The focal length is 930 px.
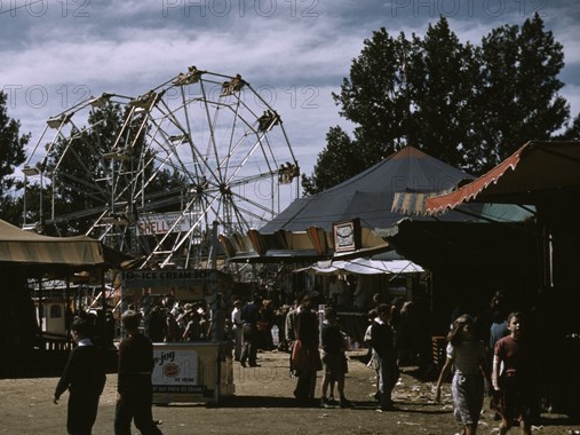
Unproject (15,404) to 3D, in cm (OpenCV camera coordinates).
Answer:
(-434, 296, 1461)

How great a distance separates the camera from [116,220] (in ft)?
140

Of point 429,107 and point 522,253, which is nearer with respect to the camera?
point 522,253

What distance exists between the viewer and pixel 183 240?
132 ft

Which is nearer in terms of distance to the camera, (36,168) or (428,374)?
(428,374)

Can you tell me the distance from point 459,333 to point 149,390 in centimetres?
328

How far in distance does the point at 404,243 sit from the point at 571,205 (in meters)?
3.63

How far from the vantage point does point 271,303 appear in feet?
96.8

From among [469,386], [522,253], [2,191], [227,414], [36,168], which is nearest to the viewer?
[469,386]

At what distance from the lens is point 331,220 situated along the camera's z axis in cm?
2890

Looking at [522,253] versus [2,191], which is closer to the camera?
[522,253]

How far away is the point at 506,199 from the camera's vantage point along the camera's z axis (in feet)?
44.3

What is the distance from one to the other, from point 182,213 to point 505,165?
3214 centimetres

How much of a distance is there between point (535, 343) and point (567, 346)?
43cm

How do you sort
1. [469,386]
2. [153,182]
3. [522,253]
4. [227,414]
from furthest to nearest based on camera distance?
[153,182] > [522,253] > [227,414] > [469,386]

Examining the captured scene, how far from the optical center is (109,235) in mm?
46073

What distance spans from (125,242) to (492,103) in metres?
20.3

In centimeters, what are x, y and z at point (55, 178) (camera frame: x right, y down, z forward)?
(-1166, -196, 4607)

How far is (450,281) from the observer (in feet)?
54.1

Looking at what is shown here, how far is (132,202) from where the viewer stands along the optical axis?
42171 mm

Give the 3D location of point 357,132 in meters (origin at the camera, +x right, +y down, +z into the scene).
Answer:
(3.70, -4.68, 51.15)

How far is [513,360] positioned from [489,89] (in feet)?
135

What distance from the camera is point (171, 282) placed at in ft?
48.3
